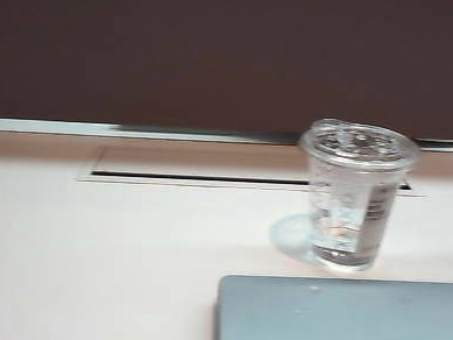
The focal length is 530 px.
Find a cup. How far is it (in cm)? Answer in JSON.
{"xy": [360, 162], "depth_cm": 40.0}
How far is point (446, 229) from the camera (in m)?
0.531
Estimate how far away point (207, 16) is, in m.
0.652
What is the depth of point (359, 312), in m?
0.367
